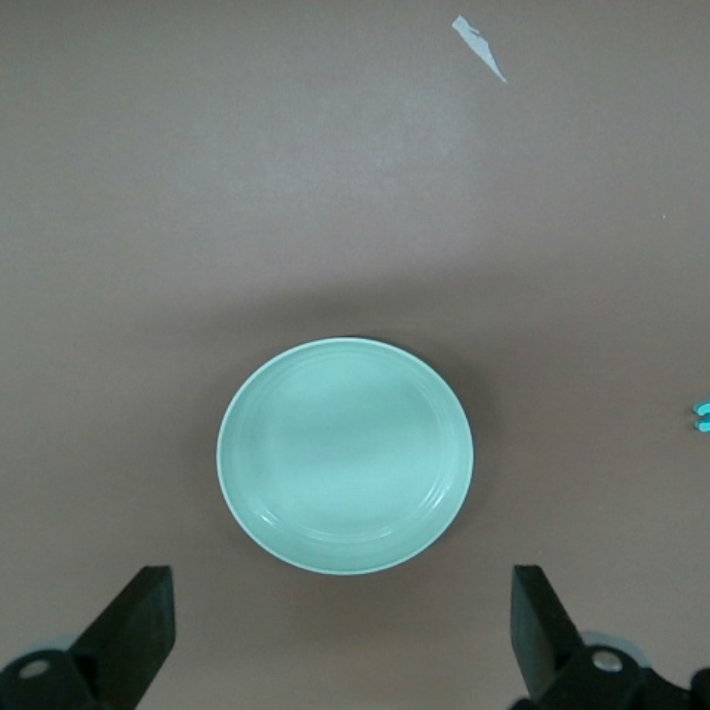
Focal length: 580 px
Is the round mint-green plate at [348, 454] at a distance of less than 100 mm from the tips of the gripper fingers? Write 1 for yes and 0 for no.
0
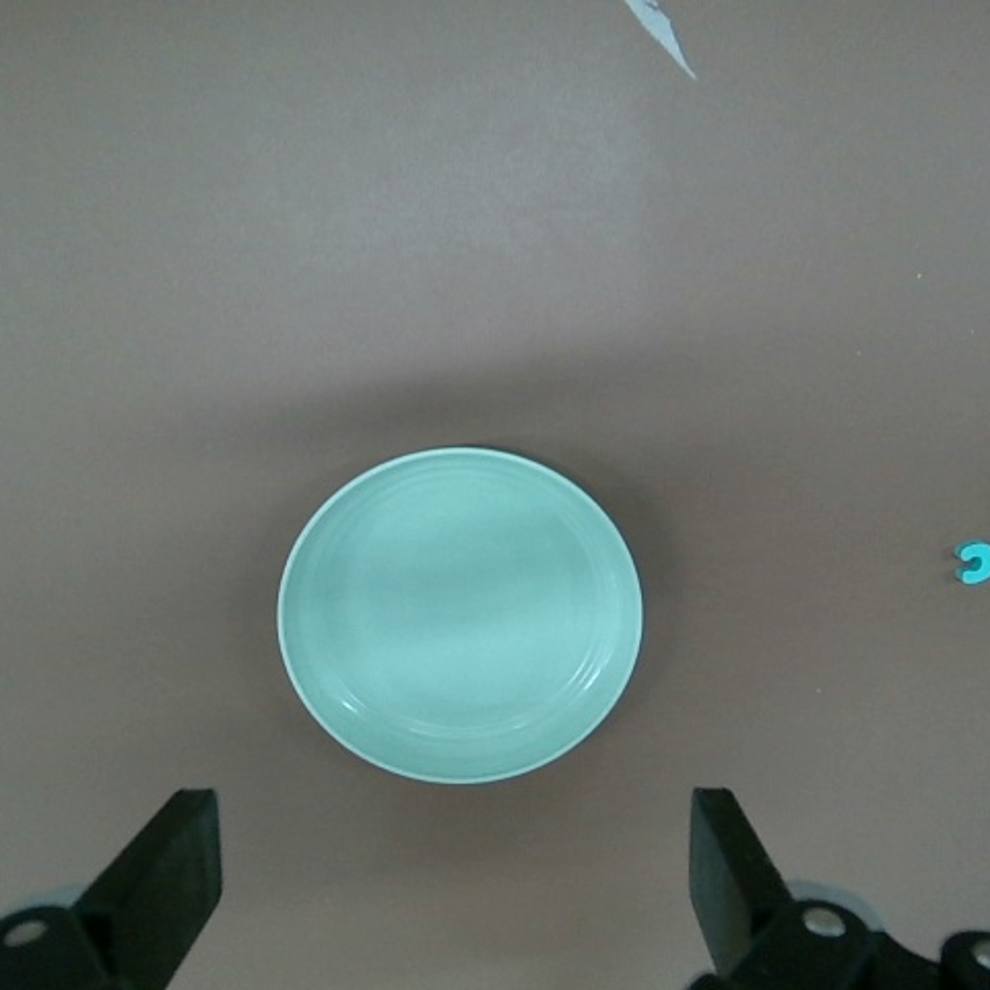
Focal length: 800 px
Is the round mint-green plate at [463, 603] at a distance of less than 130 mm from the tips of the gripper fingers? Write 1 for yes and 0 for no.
0
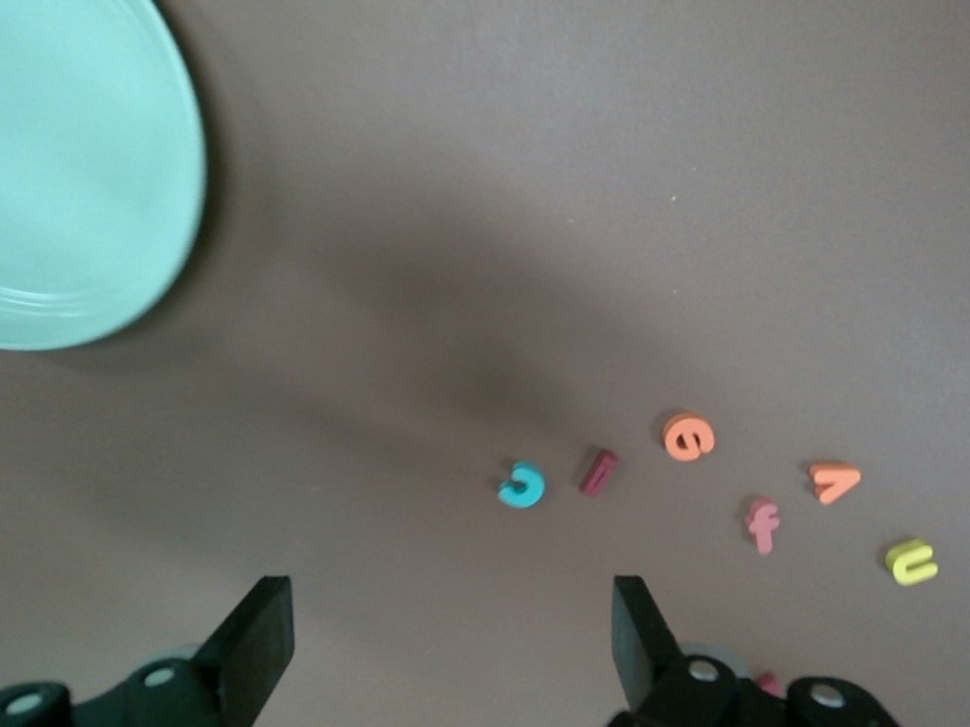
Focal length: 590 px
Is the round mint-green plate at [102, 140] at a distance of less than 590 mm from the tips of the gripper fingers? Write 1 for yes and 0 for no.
1
